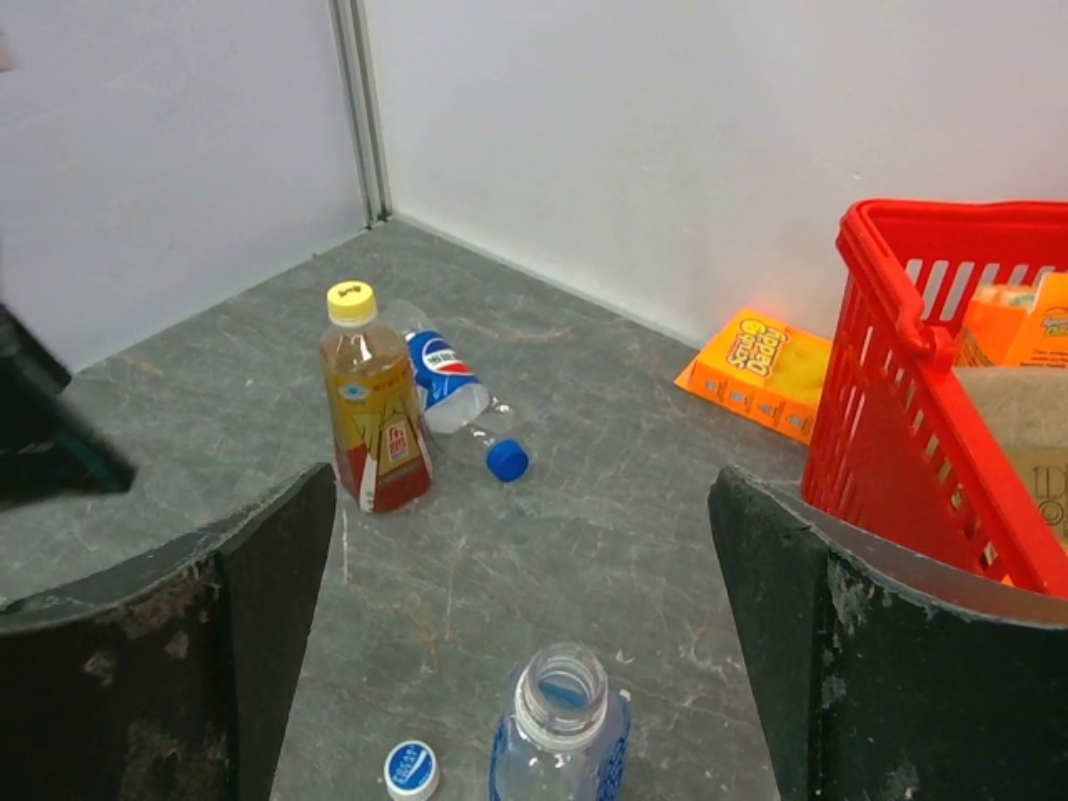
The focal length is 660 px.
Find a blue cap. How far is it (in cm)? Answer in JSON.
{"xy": [506, 459], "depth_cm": 50.5}
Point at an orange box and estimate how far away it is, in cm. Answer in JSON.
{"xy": [761, 367], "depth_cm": 59.3}
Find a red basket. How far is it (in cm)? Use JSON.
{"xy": [906, 463], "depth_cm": 33.0}
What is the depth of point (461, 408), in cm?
55.6
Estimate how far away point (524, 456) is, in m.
0.511
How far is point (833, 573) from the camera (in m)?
0.091
